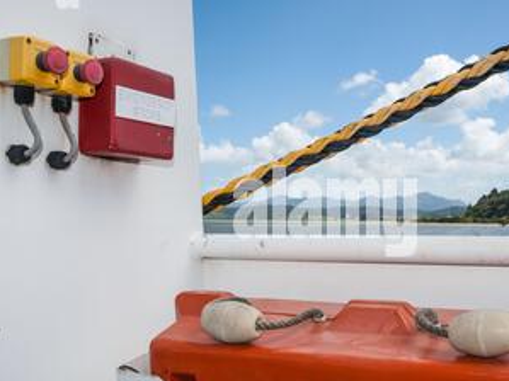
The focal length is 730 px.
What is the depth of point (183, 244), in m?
1.957
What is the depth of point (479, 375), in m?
1.158
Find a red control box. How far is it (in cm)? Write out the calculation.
Position in the image: (130, 114)
Edges: (108, 157), (152, 70)
Span in pixels = sqrt((152 - 108)^2 + (157 - 70)^2) = 97 px
Actual span ≈ 21.0 cm
Depth = focal length * actual span / span in pixels = 730 * 21.0 / 97 = 158.0 cm
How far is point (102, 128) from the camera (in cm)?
154.2
